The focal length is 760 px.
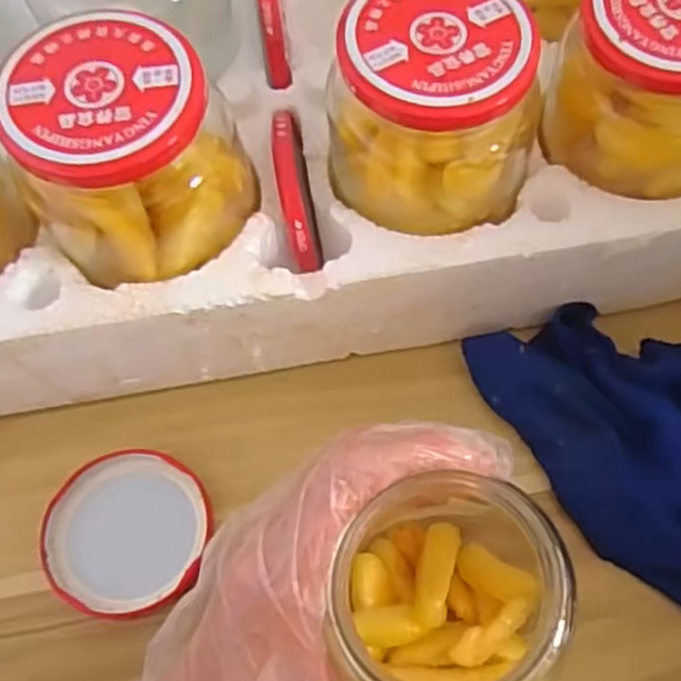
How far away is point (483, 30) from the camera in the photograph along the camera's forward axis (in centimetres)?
27.2

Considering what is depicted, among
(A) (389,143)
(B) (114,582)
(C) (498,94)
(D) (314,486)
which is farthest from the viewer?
(B) (114,582)

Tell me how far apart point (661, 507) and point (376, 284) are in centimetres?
15.3

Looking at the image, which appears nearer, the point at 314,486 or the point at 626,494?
the point at 314,486

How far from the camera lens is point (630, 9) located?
26.9 cm

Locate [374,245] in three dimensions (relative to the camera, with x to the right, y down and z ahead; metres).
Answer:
(0.015, -0.037, 0.307)

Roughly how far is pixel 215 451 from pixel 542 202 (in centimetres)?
19.2

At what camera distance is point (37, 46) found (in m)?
0.28

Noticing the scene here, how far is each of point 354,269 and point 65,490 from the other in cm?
16.5

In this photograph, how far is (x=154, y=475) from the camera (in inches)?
13.95

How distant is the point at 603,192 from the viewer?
30.7 cm

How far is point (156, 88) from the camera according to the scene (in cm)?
27.4

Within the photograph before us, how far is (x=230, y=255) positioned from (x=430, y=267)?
8.0cm

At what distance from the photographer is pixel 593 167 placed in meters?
0.31

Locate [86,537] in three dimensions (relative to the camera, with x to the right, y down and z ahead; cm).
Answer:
(-10.8, 8.7, 33.9)

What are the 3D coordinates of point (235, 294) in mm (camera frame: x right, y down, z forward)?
(-39, -17, 305)

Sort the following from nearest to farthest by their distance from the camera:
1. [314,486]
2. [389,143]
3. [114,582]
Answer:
1. [314,486]
2. [389,143]
3. [114,582]

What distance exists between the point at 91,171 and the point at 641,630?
0.27 metres

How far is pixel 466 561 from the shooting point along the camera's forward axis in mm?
302

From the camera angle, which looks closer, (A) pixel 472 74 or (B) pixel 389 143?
(A) pixel 472 74

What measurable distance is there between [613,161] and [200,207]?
164 mm

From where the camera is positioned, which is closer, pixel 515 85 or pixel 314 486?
pixel 314 486

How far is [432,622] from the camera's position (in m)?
0.29
